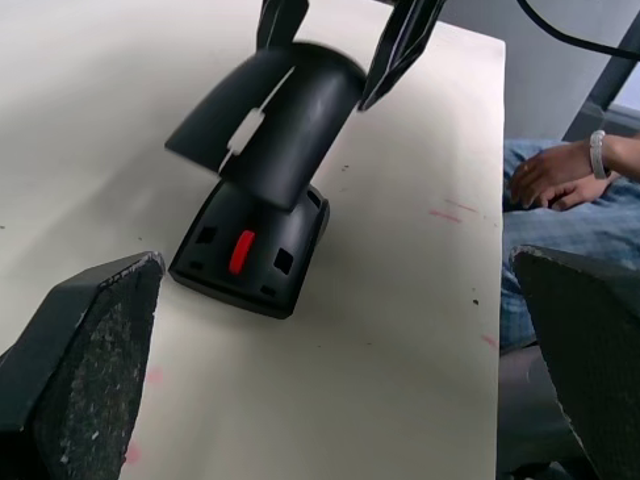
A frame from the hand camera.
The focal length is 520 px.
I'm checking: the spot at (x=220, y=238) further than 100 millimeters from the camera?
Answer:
Yes.
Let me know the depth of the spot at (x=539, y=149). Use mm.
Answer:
1026 millimeters.
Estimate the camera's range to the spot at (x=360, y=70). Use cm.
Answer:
23 centimeters.
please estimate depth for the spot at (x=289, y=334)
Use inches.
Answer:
9 inches.
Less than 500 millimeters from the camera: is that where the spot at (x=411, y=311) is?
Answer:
Yes.
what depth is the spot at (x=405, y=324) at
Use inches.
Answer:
10 inches.
